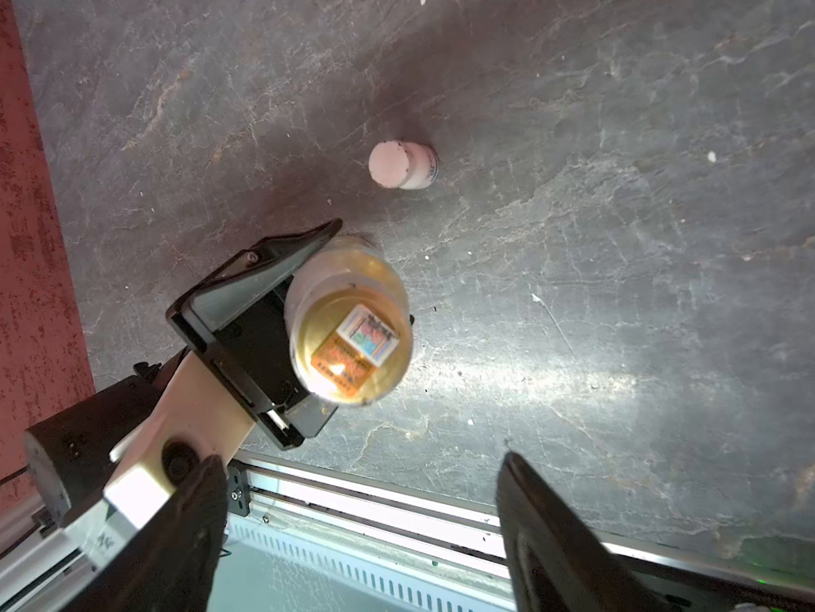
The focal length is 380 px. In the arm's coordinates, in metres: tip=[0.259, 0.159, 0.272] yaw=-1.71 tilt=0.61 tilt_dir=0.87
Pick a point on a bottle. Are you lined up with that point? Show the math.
Bottle: pixel (346, 303)
Where the gripper would land, going straight down: (512, 280)
Offset right in the image: about -0.017 m
Offset up in the image: about 0.035 m (measured in the arm's xy plane; from this camera angle, the point appears below the landing spot)
Image right, in the arm's axes = (cos(yaw), sin(yaw)) = (cos(-1.71), sin(-1.71)) = (-0.139, -0.990)
Image up, in the arm's axes = (-sin(yaw), cos(yaw)) = (0.990, -0.139)
Move = offset right * image right + offset up * image up = -0.017 * (-0.139, -0.990) + 0.035 * (0.990, -0.139) = (0.037, 0.012) m
Target = tip + move = (0.259, 0.159) + (0.037, 0.012) = (0.296, 0.171) m
Length of the move = sqrt(0.037^2 + 0.012^2) = 0.039 m
Lined up (within 0.02 m)? 0.039 >= 0.02, so no
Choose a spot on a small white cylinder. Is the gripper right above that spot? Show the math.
Small white cylinder: pixel (403, 164)
Where the gripper would land, going straight down: (512, 280)
Offset right in the image: about -0.067 m
Offset up in the image: about 0.087 m
Image right, in the arm's axes = (cos(yaw), sin(yaw)) = (cos(-1.71), sin(-1.71)) = (-0.139, -0.990)
Image up, in the arm's axes = (-sin(yaw), cos(yaw)) = (0.990, -0.139)
Move = offset right * image right + offset up * image up = -0.067 * (-0.139, -0.990) + 0.087 * (0.990, -0.139) = (0.095, 0.054) m
Target = tip + move = (0.259, 0.159) + (0.095, 0.054) = (0.354, 0.213) m
Length of the move = sqrt(0.095^2 + 0.054^2) = 0.109 m
Lined up (within 0.02 m)? 0.109 >= 0.02, so no
